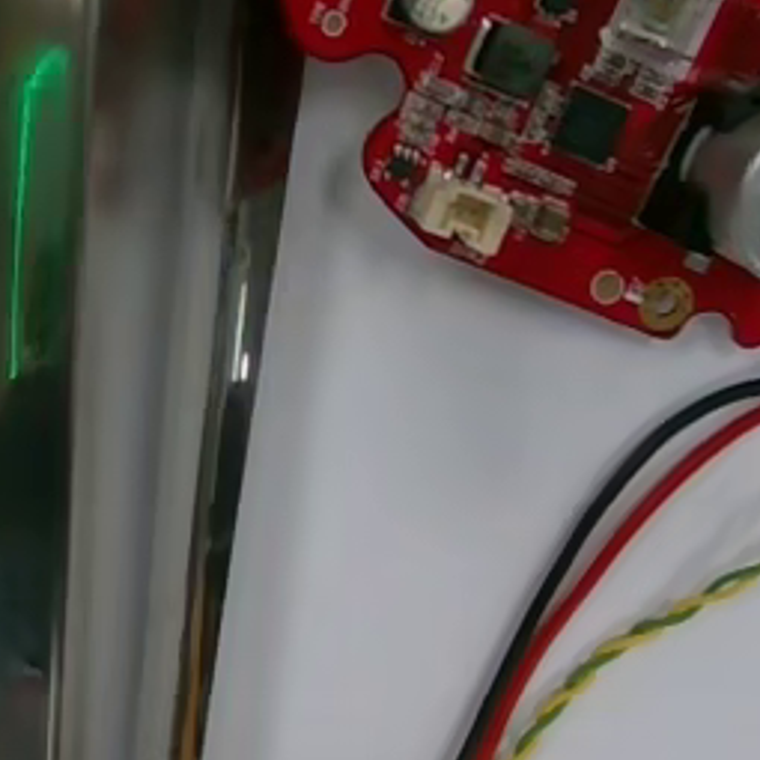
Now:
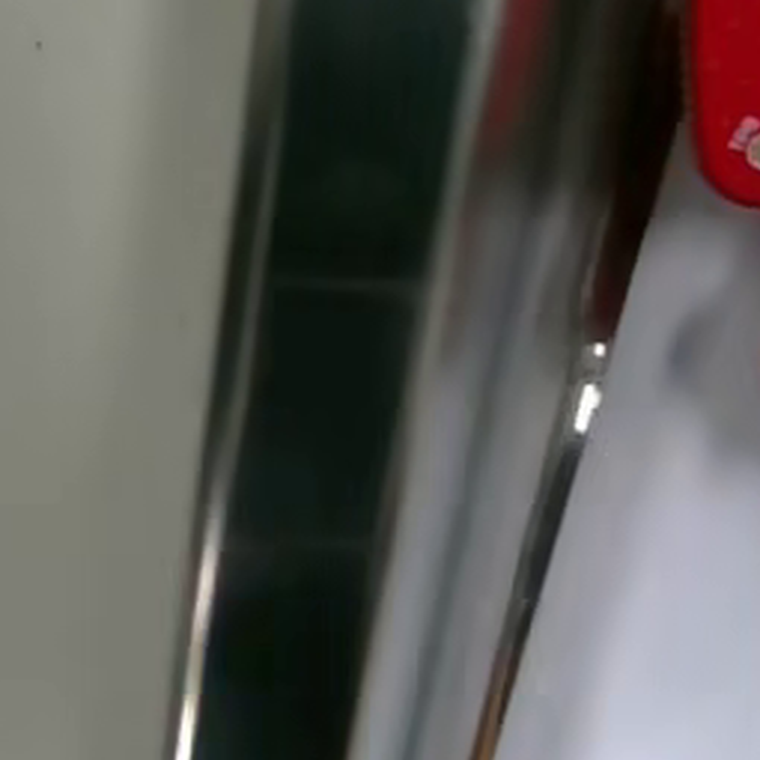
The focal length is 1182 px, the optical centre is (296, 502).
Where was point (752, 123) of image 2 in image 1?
[321, 6]
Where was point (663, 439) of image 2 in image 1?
[328, 248]
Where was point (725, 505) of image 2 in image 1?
[378, 294]
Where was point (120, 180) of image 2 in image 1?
out of view
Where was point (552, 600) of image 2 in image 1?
[268, 374]
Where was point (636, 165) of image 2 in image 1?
[286, 52]
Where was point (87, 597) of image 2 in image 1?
out of view
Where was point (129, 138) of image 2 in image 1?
out of view
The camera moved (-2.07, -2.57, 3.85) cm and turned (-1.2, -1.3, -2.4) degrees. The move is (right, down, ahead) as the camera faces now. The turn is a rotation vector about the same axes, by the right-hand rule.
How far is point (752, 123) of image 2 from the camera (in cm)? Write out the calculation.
Same point in image 1: (321, 6)
Lens distortion: small
With the camera's turn undone = (321, 6) rotated by (1.2, 1.3, 2.4) degrees = (370, -22)
Parallax in x = 370 - 752 = -382 px
Pixels from centre = 370 - 296 = 74 px
Depth = (focal length · move right - pixels from centre · move ahead) / parallax = (1182 · (-2.07) - 74 · 3.85) / (-382) = (-2446.74 - 284.9) / (-382) = -2731.64 / (-382) = 7.2 cm
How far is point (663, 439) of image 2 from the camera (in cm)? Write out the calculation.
Same point in image 1: (328, 248)
Lens distortion: small
With the camera's turn undone = (328, 248) rotated by (1.2, 1.3, 2.4) degrees = (366, 224)
Parallax in x = 366 - 663 = -297 px
Pixels from centre = 366 - 296 = 70 px
Depth = (focal length · move right - pixels from centre · move ahead) / parallax = (1182 · (-2.07) - 70 · 3.85) / (-297) = (-2446.74 - 269.5) / (-297) = -2716.24 / (-297) = 9.1 cm
